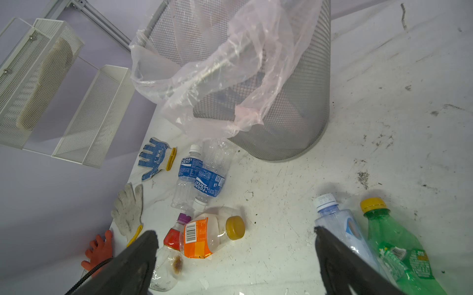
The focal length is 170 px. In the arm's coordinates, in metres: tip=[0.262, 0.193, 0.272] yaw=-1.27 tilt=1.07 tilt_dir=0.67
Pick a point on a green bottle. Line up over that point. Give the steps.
Green bottle: at (398, 247)
Going straight down, the gripper lands at: (313, 236)
Gap right in the picture ~ 0.100 m
Gap up in the picture ~ -0.011 m
Picture right, in the arm's axes = (cos(yaw), sin(yaw)) = (cos(-1.27), sin(-1.27)) = (0.296, -0.955)
Picture up, in the arm's axes = (-sin(yaw), cos(yaw)) = (0.955, 0.296)
Move = gap right * picture right + gap up * picture up = 0.100 * (0.296, -0.955) + (-0.011) * (0.955, 0.296) = (0.019, -0.099) m
Goal = tip + move = (0.262, 0.193) + (0.019, -0.099) = (0.281, 0.094) m
Distance to move = sqrt(0.019**2 + (-0.099)**2) = 0.101 m
Lined up to begin with (within 0.02 m)? 0.101 >= 0.02, so no
